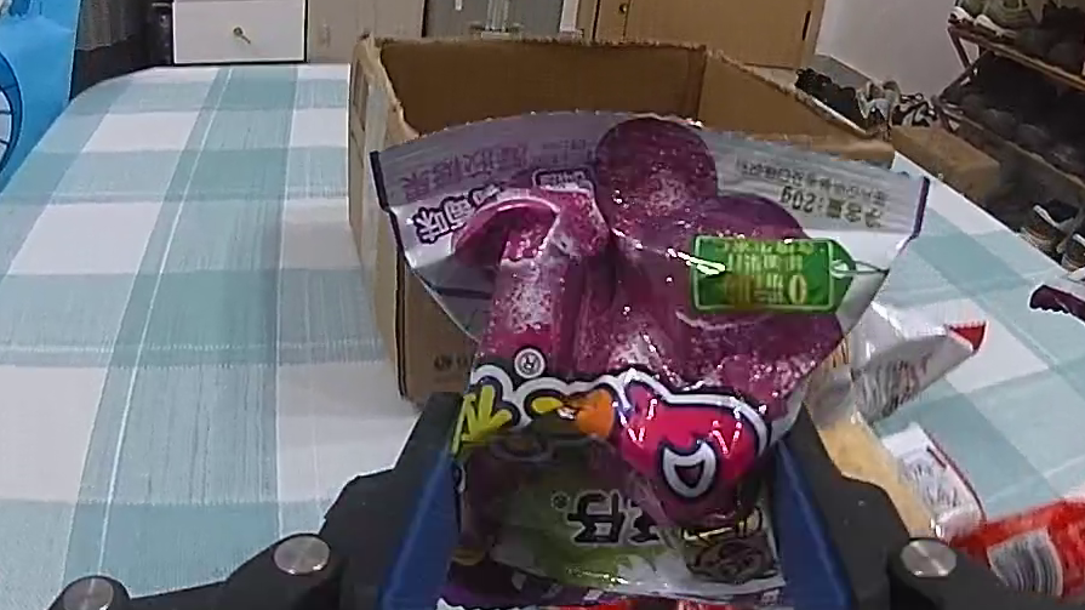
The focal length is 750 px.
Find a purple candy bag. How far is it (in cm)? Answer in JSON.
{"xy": [654, 284], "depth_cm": 12.2}
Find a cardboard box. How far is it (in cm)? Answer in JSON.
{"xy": [729, 92], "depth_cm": 52.6}
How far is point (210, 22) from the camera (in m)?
1.949
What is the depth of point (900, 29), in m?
3.025
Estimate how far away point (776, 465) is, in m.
0.103
